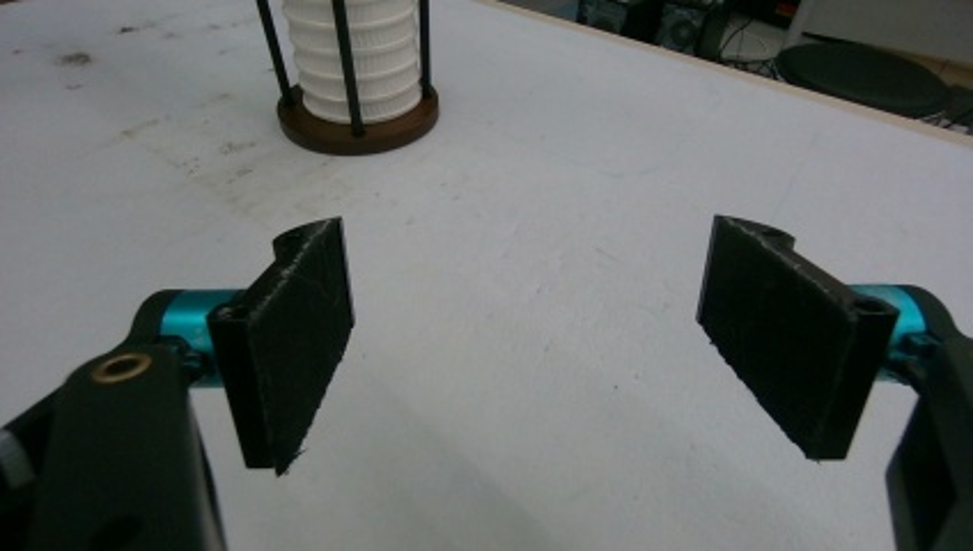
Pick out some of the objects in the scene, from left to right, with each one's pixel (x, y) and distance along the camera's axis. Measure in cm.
- white paper lantern: [384, 33], 28.2 cm
- black round stool: [861, 74], 95.7 cm

